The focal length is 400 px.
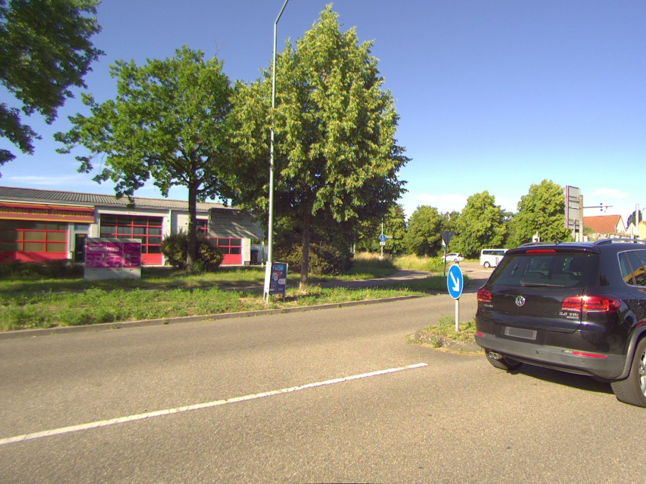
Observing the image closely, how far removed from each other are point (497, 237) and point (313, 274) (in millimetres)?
54864

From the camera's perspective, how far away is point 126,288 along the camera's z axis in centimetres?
1288

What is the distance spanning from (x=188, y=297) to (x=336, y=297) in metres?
4.47

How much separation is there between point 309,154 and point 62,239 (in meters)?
22.6

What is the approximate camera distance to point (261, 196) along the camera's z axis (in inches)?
487

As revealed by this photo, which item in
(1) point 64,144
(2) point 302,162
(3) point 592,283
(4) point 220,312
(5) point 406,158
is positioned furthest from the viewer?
(1) point 64,144

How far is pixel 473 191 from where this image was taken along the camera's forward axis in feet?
230

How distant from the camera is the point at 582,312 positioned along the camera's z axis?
3809 mm

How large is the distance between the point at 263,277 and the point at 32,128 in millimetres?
6677

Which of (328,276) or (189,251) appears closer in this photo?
(189,251)

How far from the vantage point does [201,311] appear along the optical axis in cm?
995

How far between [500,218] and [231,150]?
6650 cm

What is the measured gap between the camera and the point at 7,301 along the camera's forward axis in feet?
31.9

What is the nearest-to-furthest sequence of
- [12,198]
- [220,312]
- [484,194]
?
[220,312] < [12,198] < [484,194]

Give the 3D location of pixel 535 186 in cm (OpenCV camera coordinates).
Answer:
(3316, -831, 6013)

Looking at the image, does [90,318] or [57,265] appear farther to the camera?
[57,265]

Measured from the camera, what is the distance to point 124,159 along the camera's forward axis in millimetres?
15906

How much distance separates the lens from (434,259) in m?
35.7

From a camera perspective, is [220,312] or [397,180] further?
[397,180]

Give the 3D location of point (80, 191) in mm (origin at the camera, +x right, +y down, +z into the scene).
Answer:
(-19201, -3837, 32746)

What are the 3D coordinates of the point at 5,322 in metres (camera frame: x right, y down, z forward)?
(-6.19, 1.52, 8.10)

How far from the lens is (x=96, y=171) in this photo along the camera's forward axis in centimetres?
1671

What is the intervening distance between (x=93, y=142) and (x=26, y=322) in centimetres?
1136
